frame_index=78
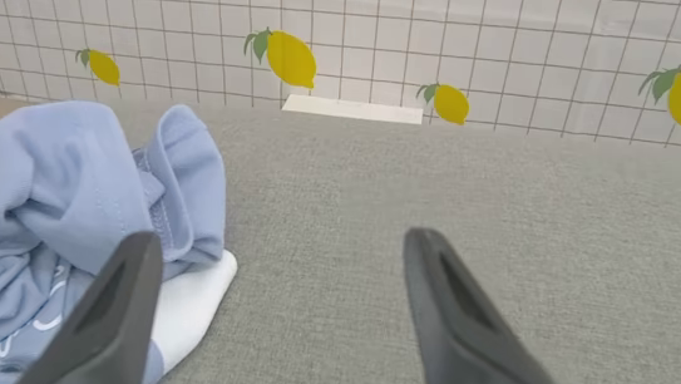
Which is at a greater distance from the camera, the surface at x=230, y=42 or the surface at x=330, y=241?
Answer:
the surface at x=230, y=42
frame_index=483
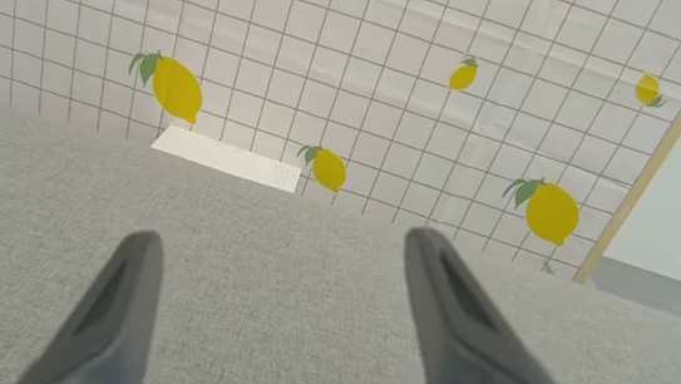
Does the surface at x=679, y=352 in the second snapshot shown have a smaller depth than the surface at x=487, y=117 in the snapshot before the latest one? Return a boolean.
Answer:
true
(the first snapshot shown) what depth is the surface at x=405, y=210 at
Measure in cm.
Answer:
approx. 36.3 cm
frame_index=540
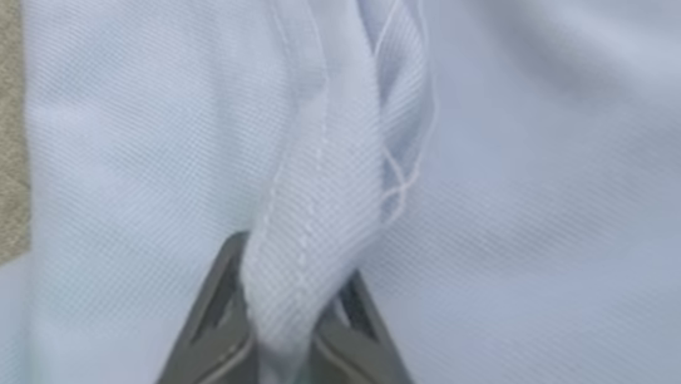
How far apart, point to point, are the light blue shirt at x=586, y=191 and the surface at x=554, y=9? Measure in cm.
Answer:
approx. 3.4 cm
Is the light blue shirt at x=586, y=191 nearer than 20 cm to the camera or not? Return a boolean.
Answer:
true
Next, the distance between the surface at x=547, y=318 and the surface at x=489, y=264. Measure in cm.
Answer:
approx. 1.2 cm
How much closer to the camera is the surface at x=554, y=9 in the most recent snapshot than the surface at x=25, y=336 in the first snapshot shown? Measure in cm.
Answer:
10.6 cm
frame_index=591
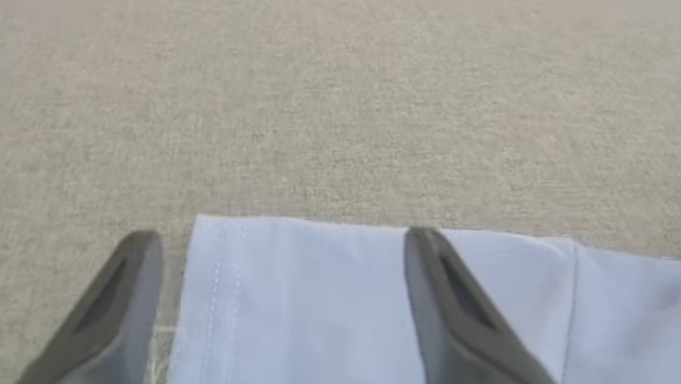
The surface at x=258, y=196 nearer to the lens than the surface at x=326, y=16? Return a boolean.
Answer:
true
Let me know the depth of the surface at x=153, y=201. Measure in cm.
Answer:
approx. 22.0 cm
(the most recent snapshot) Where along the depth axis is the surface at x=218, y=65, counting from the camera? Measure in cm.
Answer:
approx. 28.3 cm
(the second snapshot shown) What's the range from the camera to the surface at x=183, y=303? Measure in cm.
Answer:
approx. 28.3 cm
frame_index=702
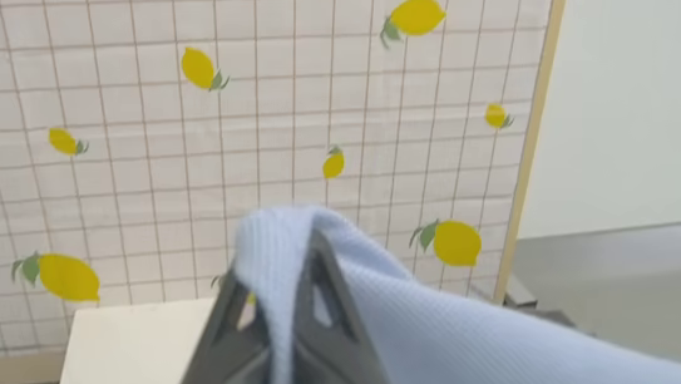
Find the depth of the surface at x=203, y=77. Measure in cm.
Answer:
approx. 76.3 cm
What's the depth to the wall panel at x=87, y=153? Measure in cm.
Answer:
approx. 76.3 cm
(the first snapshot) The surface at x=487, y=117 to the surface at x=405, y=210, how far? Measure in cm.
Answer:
approx. 66.0 cm
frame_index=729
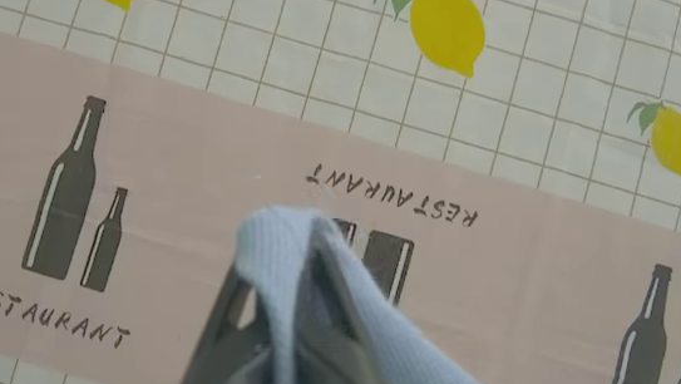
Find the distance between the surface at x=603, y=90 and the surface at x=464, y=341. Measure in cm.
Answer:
approx. 29.5 cm
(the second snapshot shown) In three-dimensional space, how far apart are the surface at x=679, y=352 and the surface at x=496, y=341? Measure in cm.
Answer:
approx. 38.4 cm
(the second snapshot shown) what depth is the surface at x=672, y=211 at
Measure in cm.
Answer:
approx. 115.3 cm
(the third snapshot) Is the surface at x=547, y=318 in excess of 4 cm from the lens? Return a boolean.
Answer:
true
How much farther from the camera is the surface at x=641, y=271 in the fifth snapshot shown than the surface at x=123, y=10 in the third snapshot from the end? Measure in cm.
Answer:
102.5 cm
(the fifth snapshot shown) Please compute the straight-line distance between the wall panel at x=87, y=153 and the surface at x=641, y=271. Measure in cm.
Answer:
approx. 112.7 cm
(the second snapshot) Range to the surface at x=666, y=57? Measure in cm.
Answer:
approx. 85.1 cm
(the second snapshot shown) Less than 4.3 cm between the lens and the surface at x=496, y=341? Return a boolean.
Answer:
false
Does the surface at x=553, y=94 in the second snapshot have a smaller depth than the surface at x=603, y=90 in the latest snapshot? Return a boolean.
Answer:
false
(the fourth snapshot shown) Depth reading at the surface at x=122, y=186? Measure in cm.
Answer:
approx. 22.4 cm
